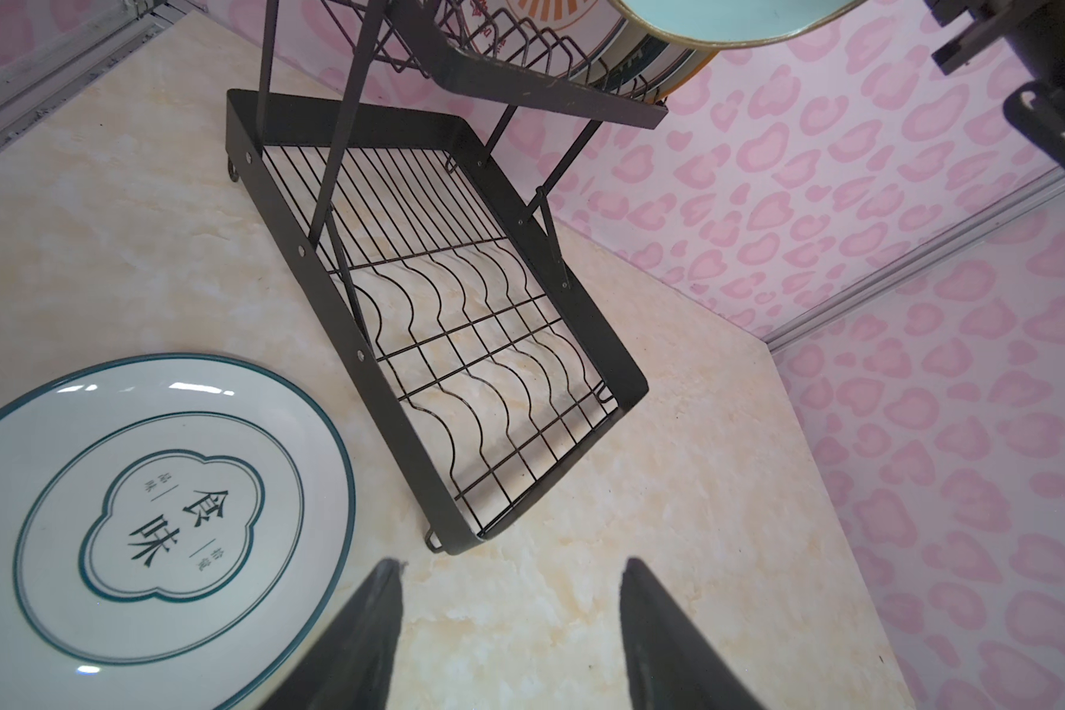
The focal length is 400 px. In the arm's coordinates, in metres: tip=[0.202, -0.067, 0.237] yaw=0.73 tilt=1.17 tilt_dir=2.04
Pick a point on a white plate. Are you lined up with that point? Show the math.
White plate: at (139, 504)
Where the gripper would land if lowered vertically: (315, 637)
Offset right in the picture ≈ -0.115 m
Offset up in the picture ≈ 0.059 m
Picture right, in the arm's axes = (cos(yaw), sin(yaw)) = (cos(0.73), sin(0.73)) = (0.745, 0.667)
Picture up, in the arm's axes = (-sin(yaw), cos(yaw)) = (-0.667, 0.745)
Move = offset right × picture right + offset up × picture up = -0.115 × (0.745, 0.667) + 0.059 × (-0.667, 0.745) = (-0.125, -0.033) m
Goal = tip + move = (0.202, -0.067) + (-0.125, -0.033) = (0.077, -0.100) m
Length of the move = √((-0.125)² + (-0.033)²) = 0.129 m
Lined up (within 0.02 m)? 0.129 ≥ 0.02, so no
